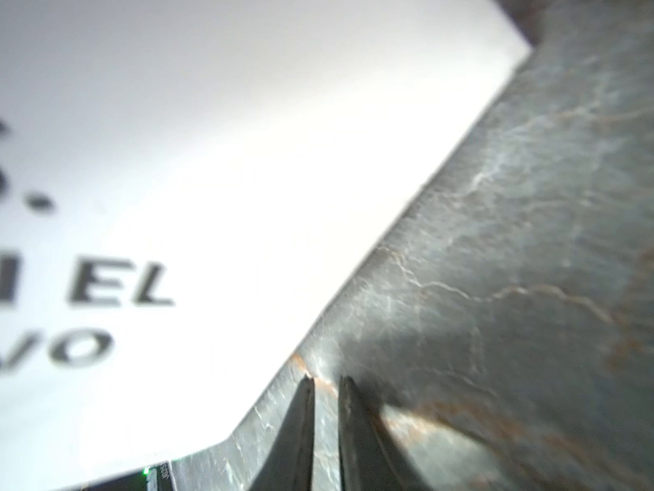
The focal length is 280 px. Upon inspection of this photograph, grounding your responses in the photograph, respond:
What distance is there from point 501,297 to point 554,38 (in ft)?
0.169

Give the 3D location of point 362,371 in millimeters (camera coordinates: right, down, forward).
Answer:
(12, 40, 94)

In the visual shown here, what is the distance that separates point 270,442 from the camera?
0.141 metres

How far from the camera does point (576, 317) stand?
53 millimetres

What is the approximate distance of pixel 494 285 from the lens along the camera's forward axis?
64 millimetres

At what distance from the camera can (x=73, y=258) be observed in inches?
2.03

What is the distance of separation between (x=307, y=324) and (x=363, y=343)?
0.027 metres

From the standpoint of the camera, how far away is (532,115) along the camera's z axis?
0.058m

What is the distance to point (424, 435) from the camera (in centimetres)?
7.7

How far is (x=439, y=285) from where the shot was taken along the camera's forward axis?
0.074 metres

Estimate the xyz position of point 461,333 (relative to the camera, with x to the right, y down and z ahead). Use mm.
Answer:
(34, 20, 69)

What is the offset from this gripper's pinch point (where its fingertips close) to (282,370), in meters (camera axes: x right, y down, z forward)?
(-0.020, 0.008, 0.037)

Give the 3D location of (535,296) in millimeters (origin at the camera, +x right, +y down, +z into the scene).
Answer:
(44, 10, 58)

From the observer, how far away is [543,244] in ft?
0.187

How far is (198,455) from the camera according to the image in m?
0.229

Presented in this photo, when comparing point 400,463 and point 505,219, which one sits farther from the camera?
point 400,463

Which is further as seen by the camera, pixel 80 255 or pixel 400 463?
pixel 400 463

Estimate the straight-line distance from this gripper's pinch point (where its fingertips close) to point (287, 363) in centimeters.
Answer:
3.7

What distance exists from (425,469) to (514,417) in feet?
0.101

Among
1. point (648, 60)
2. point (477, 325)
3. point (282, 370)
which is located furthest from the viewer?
point (282, 370)

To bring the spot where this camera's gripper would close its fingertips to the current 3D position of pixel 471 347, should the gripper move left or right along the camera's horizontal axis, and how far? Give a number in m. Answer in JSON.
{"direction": "right", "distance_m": 0.036}

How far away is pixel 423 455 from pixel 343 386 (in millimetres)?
28

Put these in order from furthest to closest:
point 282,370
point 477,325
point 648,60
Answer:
point 282,370, point 477,325, point 648,60

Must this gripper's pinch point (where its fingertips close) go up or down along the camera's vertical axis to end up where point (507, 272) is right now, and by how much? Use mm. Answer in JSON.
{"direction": "up", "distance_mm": 42}

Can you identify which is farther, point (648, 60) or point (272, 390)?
point (272, 390)

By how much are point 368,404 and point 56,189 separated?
9.5 centimetres
